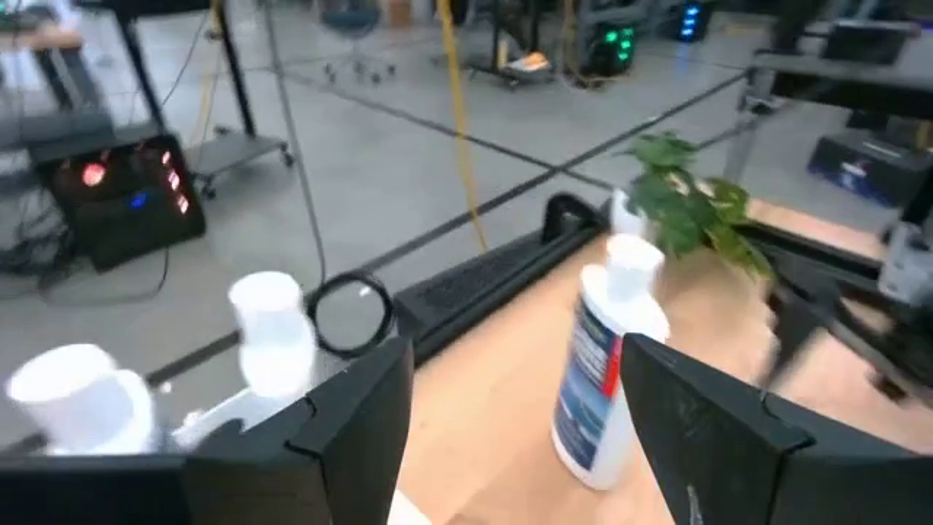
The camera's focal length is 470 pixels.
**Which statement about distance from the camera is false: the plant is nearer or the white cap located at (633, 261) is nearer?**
The plant is nearer

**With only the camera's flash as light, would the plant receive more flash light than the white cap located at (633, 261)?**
No

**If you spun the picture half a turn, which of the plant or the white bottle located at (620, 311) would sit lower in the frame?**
The plant

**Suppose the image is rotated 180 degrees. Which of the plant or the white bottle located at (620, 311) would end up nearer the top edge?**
The white bottle

